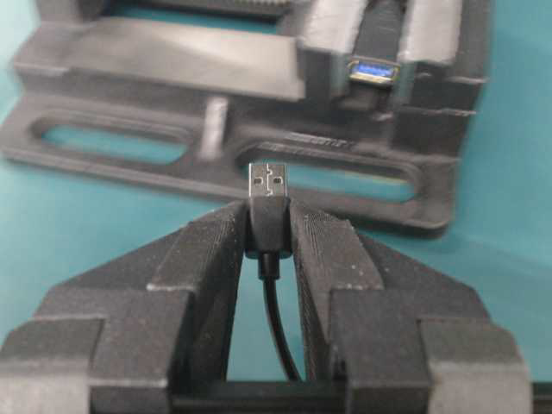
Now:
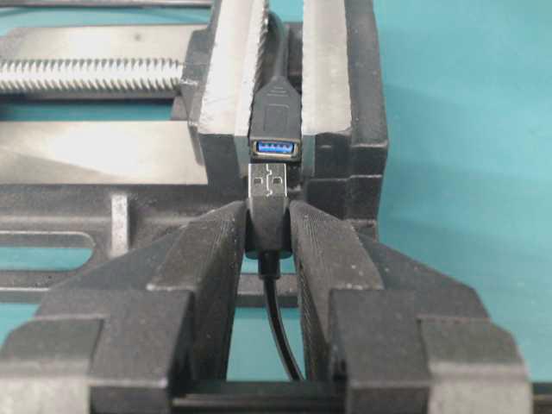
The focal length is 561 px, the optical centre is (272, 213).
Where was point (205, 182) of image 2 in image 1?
[301, 97]
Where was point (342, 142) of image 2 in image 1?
[441, 73]
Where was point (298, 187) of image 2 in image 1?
[389, 114]
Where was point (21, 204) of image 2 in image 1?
[129, 96]
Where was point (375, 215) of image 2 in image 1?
[460, 152]
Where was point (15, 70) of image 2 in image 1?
out of view
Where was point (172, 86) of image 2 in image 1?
[284, 2]
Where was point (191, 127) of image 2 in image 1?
[297, 39]
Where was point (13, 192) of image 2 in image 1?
[123, 83]
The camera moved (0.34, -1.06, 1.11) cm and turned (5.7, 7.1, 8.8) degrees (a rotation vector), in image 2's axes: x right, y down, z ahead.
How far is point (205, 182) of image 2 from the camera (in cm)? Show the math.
Same point in image 1: (301, 97)
Lens distortion: small
Corrected for the turn = (301, 97) rotated by (-5.7, -7.1, -8.8) degrees = (218, 156)
Shift in y = 156 − 182 = -26 px
Pixels from centre = 156 − 213 = -57 px
Depth = (focal length × move down − pixels from centre × move ahead) ÷ shift = (561 × (-1.06) − (-57) × 1.11) ÷ (-26) = (-594.66 − (-63.27)) ÷ (-26) = -531.39 ÷ (-26) = 20.4 cm
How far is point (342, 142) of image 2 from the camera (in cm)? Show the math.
Same point in image 1: (441, 73)
Lens distortion: small
Corrected for the turn = (441, 73) rotated by (-5.7, -7.1, -8.8) degrees = (347, 116)
Shift in y = 116 − 142 = -26 px
Pixels from centre = 116 − 213 = -97 px
Depth = (focal length × move down − pixels from centre × move ahead) ÷ shift = (561 × (-1.06) − (-97) × 1.11) ÷ (-26) = (-594.66 − (-107.67)) ÷ (-26) = -486.99 ÷ (-26) = 18.7 cm
